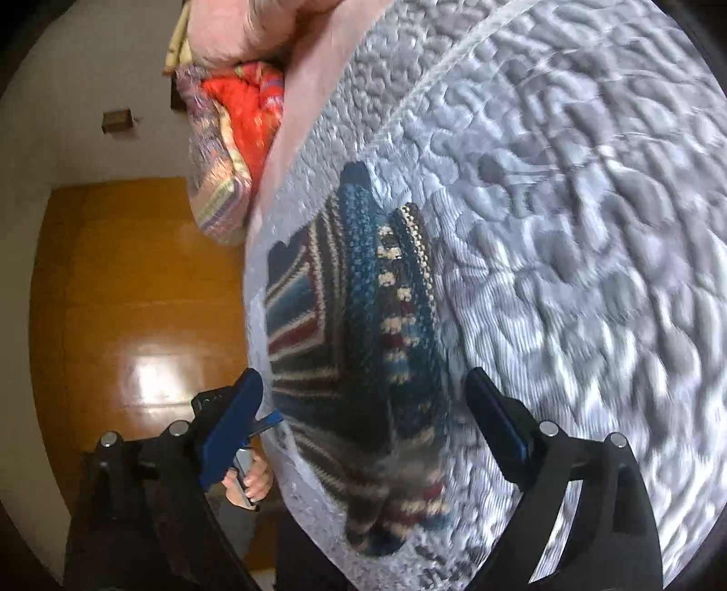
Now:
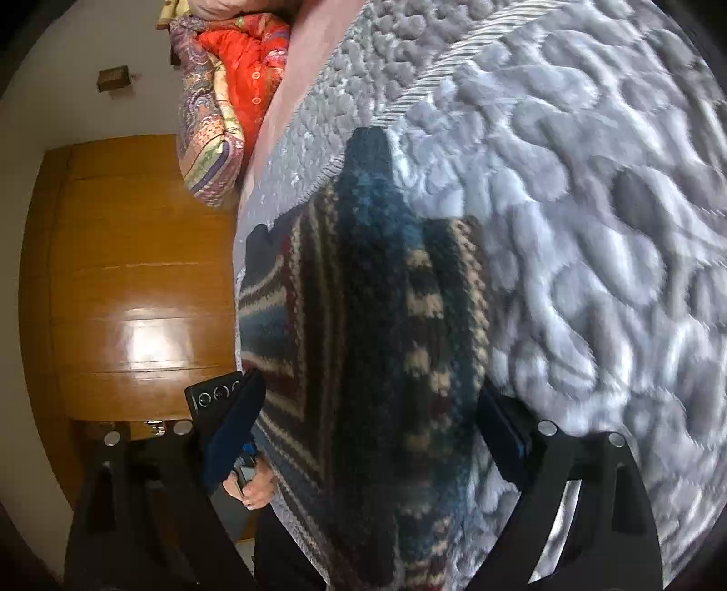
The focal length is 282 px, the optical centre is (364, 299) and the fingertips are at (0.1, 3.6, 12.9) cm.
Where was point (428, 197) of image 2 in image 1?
[393, 200]
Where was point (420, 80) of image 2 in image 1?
[383, 126]
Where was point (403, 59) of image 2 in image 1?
[373, 111]
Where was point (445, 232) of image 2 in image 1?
[397, 212]
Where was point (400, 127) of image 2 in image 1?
[374, 159]
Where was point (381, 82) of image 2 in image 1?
[360, 128]
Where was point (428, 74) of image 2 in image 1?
[388, 121]
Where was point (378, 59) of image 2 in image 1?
[357, 111]
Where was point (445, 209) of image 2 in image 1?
[399, 204]
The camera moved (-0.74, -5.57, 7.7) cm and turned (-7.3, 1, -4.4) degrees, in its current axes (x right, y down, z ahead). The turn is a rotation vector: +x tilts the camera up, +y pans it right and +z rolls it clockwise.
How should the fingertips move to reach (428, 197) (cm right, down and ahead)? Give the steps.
Same point in image 1: (393, 200)
Lens distortion: small
Without the rotation = (393, 200) rotated by (7.3, -1, 4.4) degrees = (399, 160)
Parallax in y = 160 - 197 = -37 px
Pixels from centre = 160 - 299 = -139 px
Depth = (focal length * move down - pixels from centre * move ahead) / parallax = (282 * (-5.57) - (-139) * 7.7) / (-37) = (-1570.74 - (-1070.3)) / (-37) = -500.44 / (-37) = 13.5 cm
Right of the camera ≈ 3.3 cm
Down from the camera ≈ -5.3 cm
Offset = (right, down, depth) - fingertips = (3.3, -5.3, 13.5) - (0.1, 3.6, 12.9) = (3.2, -8.9, 0.6) cm
If I closed now, would that point be between the fingertips? no
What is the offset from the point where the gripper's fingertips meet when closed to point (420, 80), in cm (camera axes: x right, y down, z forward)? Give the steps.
Same point in image 1: (383, 126)
Lens distortion: too large to triangulate
Estimated depth ≈ 12.9 cm
Right of the camera ≈ 3.4 cm
Down from the camera ≈ -13.3 cm
Offset = (right, down, depth) - fingertips = (3.4, -13.3, 12.9) - (0.1, 3.6, 12.9) = (3.3, -16.9, 0.0) cm
If I closed now, would that point be between the fingertips? no
